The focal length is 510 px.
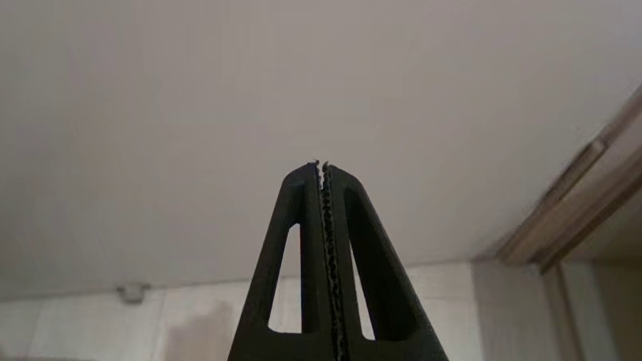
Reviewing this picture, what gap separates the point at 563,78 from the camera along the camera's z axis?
1.454ft

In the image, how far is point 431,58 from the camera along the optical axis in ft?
1.283

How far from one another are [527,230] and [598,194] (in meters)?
0.110

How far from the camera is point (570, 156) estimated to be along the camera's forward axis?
56.1 cm

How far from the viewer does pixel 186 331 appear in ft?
2.262

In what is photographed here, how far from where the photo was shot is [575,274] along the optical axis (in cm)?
77.6

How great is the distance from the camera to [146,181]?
0.459 metres

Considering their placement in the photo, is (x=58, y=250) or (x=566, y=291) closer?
(x=58, y=250)

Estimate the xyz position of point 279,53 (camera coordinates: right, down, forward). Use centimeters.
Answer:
(-3.0, -8.8, 35.6)

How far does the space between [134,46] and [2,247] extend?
0.332 meters

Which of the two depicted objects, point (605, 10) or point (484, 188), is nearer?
point (605, 10)

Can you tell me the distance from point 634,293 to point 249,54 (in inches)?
27.16

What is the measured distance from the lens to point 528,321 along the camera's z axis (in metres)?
0.801

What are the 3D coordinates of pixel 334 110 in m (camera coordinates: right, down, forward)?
(0.009, -0.057, 0.423)

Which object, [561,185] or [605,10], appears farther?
[561,185]

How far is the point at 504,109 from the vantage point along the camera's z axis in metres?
0.467

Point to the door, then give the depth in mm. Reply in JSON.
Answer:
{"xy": [159, 65], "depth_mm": 344}

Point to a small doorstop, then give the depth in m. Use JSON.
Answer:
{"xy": [132, 292], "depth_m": 0.678}

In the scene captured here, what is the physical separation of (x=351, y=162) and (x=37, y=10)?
0.295 metres
